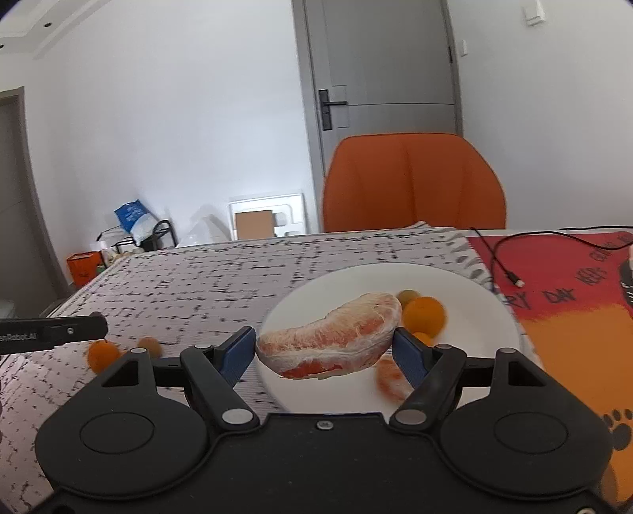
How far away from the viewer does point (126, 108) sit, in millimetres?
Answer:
Roughly 1473 mm from the viewpoint.
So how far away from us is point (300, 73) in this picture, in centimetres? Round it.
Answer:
Depth: 138 cm.
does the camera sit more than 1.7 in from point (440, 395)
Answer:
Yes.
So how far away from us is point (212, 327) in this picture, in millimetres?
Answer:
Close to 293 mm.
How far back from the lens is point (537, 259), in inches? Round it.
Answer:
Depth: 14 in.
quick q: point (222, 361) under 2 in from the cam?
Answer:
No.
